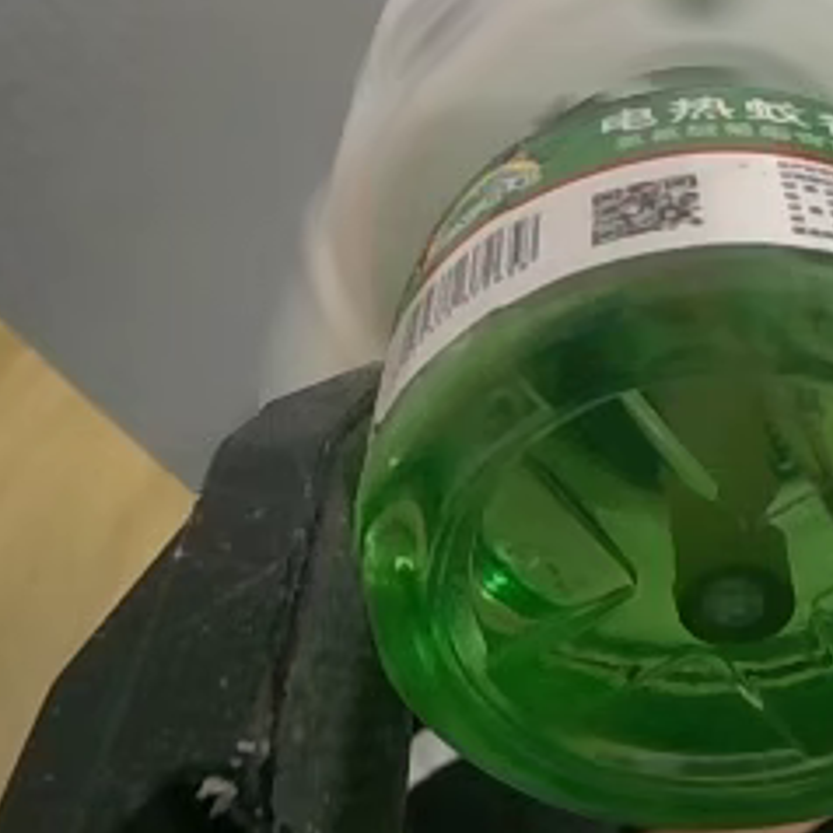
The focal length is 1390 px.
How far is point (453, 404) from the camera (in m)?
0.074
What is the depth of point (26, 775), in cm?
6.2
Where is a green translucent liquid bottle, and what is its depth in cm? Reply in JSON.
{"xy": [715, 512], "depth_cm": 7.9}
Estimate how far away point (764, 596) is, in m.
0.081
